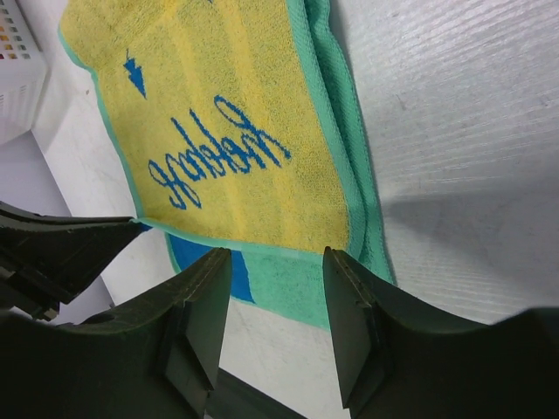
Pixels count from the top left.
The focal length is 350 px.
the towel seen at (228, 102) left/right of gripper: left
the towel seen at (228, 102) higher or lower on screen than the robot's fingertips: higher
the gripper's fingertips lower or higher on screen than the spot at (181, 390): higher
